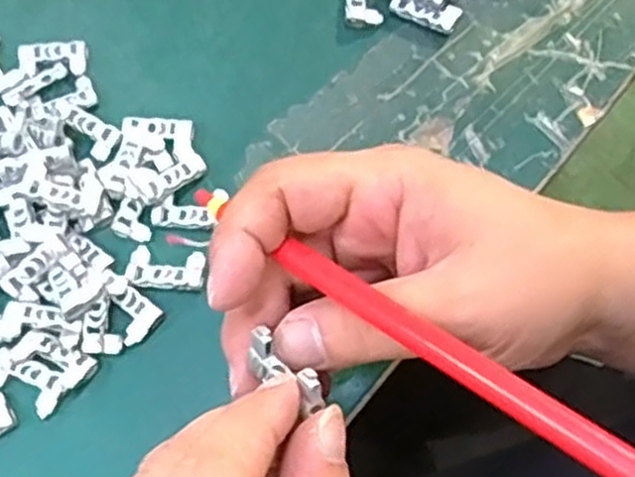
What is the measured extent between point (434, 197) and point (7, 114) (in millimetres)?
201

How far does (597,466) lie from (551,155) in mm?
179

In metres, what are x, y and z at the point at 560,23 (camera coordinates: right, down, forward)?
(0.108, -0.096, 0.349)

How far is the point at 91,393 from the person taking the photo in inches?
11.47

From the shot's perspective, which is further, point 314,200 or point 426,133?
point 426,133

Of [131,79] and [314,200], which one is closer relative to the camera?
[314,200]

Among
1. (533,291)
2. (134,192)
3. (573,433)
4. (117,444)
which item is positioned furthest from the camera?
(134,192)

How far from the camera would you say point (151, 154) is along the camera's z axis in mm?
322

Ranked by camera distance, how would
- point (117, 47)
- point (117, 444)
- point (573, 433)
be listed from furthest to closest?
point (117, 47) → point (117, 444) → point (573, 433)

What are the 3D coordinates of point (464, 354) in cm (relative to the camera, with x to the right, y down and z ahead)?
(3.7, 2.9, 19.4)

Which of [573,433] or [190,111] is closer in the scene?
[573,433]

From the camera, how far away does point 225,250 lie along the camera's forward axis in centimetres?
21.3

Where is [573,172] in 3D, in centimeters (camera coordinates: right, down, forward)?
(37.0, -9.6, 112.4)

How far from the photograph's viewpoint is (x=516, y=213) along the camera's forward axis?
223 mm

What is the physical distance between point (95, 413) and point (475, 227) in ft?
0.535

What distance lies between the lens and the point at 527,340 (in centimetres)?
21.3

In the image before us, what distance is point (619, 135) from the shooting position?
114.9cm

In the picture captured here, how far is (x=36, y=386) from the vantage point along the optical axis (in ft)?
0.950

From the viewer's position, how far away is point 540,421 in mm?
180

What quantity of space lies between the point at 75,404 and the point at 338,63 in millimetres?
181

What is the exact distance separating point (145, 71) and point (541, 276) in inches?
8.29

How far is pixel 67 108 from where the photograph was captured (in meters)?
0.331

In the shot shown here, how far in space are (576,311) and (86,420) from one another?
7.09 inches
